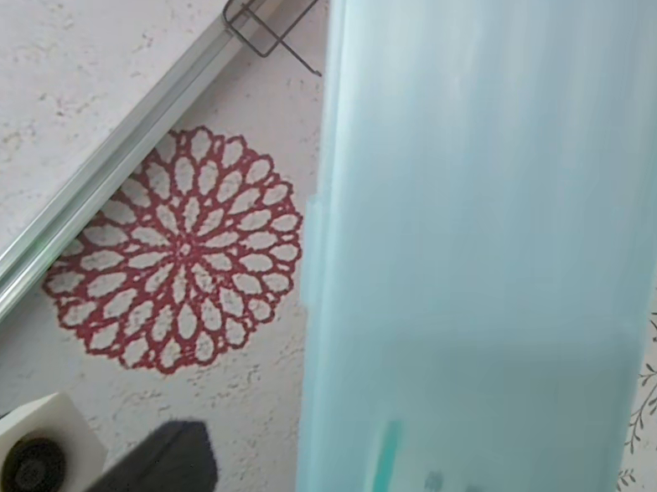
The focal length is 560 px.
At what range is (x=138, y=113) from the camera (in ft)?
1.660

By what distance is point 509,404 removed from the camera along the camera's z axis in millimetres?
130

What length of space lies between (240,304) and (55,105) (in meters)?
0.225

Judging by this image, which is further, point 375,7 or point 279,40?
point 279,40

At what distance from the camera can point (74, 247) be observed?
0.544 metres

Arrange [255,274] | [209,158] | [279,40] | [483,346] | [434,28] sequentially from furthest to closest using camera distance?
1. [255,274]
2. [209,158]
3. [279,40]
4. [483,346]
5. [434,28]

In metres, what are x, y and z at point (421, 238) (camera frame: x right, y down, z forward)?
(0.020, -0.001, 0.123)

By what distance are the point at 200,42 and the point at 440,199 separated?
434 millimetres

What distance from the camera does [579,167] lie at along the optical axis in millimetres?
106

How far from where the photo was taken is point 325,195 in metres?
0.127

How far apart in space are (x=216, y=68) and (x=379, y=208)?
1.384ft

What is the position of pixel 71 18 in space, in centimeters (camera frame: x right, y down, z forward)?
(-20.2, -17.5, 49.7)

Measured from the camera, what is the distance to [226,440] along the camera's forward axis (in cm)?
62.3

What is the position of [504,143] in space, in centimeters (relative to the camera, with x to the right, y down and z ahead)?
(3.5, -1.9, 10.9)

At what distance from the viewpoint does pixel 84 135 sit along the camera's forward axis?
0.522m

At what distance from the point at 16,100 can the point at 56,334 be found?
182mm

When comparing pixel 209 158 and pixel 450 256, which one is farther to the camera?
pixel 209 158

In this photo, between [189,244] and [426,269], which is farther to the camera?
[189,244]

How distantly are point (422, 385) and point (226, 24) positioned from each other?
0.429m

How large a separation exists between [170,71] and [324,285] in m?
0.416

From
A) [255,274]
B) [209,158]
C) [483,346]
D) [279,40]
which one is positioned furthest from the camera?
[255,274]

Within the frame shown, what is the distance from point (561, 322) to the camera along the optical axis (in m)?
0.119

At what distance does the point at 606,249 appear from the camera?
11.0 cm
